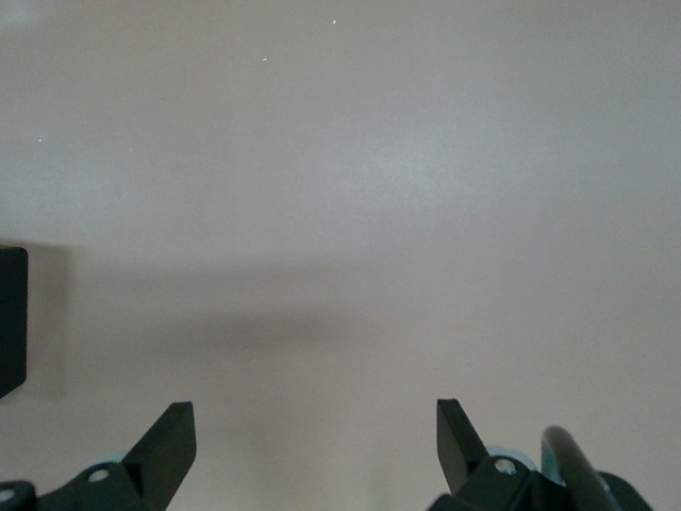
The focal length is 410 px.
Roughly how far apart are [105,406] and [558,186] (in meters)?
0.793

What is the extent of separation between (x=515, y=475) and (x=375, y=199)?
1.751ft

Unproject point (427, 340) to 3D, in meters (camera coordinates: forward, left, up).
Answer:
(0.642, -0.131, -0.129)

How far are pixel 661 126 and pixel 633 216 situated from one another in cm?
13.4

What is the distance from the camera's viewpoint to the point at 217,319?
0.647 meters

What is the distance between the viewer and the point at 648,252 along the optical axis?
616 mm

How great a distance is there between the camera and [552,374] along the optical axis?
64.3cm

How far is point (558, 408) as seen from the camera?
65.0cm

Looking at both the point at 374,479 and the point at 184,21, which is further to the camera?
the point at 374,479

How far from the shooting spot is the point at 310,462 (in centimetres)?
67.3

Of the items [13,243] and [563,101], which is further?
[13,243]

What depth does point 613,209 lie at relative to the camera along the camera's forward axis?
2.000ft

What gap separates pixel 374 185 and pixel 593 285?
0.368 metres

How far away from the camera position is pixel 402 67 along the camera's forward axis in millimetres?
593

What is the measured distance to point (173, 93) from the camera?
1.989ft

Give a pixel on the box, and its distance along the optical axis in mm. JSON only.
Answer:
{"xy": [12, 319], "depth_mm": 616}

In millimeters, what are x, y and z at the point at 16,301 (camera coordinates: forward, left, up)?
(619, 496, -68)
